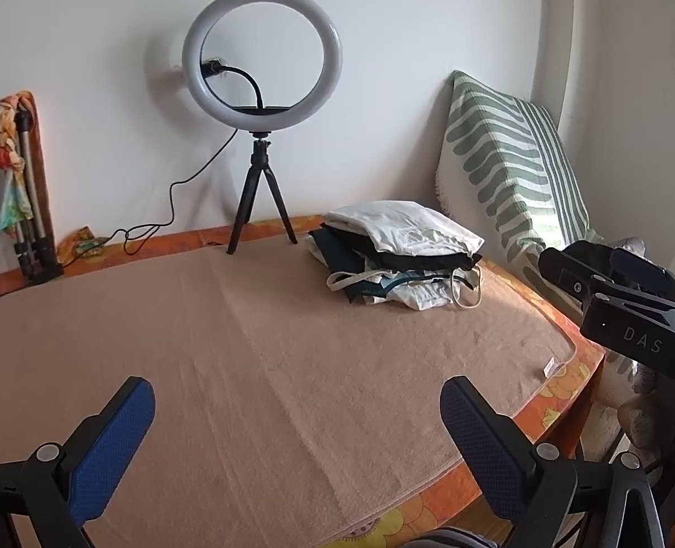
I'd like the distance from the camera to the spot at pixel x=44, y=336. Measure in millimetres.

343

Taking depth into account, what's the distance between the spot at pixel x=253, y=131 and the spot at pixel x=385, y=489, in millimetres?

540

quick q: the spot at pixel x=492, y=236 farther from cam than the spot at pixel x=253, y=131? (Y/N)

Y

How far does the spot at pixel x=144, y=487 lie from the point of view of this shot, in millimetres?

228

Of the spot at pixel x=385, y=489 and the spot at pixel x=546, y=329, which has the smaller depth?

spot at pixel x=385, y=489

